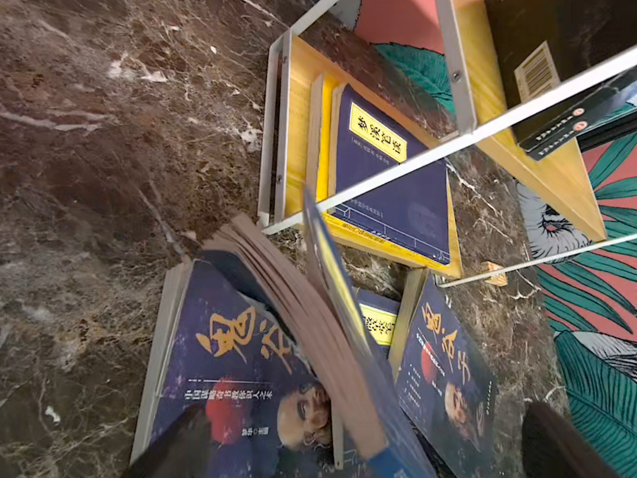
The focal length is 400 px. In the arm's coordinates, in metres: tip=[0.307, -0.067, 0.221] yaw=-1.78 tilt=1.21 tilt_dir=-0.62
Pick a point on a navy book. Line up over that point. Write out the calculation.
Navy book: at (400, 211)
Going straight down, the gripper lands at: (75, 451)
Error right in the image ≈ 0.215 m
Error up in the image ≈ 0.203 m
Image right, in the arm's axes = (cos(yaw), sin(yaw)) = (cos(-1.78), sin(-1.78)) = (-0.208, -0.978)
Image up, in the arm's axes = (-sin(yaw), cos(yaw)) = (0.978, -0.208)
Move = error right · image right + error up · image up = 0.215 · (-0.208, -0.978) + 0.203 · (0.978, -0.208) = (0.154, -0.252) m
New position = tip + move = (0.307, -0.067) + (0.154, -0.252) = (0.461, -0.319) m
Length of the move = √(0.154² + (-0.252)²) = 0.295 m
Already lined up (within 0.02 m)? 0.295 ≥ 0.02, so no
